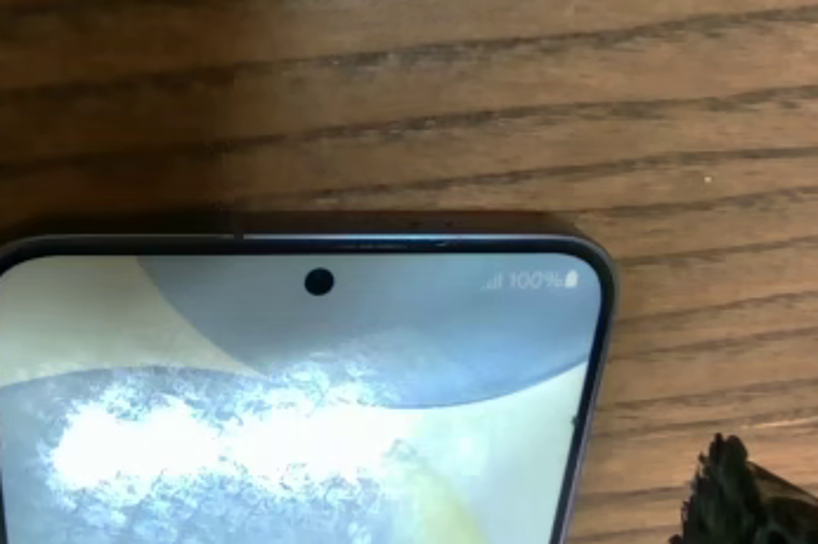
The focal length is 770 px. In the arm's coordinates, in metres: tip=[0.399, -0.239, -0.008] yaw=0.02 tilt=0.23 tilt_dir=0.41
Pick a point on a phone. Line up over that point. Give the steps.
Phone: at (282, 405)
Where the gripper would land: (341, 492)
Gap right in the image ≈ -0.007 m
Gap up in the image ≈ 0.013 m
Image right, in the arm's axes = (cos(yaw), sin(yaw)) = (cos(0.02), sin(0.02)) = (1.000, 0.020)
Image up, in the arm's axes = (-sin(yaw), cos(yaw)) = (-0.020, 1.000)
Move = gap right * image right + gap up * image up = -0.007 * (1.000, 0.020) + 0.013 * (-0.020, 1.000) = (-0.007, 0.013) m
Goal = tip + move = (0.399, -0.239) + (-0.007, 0.013) = (0.392, -0.226) m
Length of the move = sqrt((-0.007)^2 + 0.013^2) = 0.015 m
Lined up already (within 0.02 m)? 0.015 < 0.02, so yes
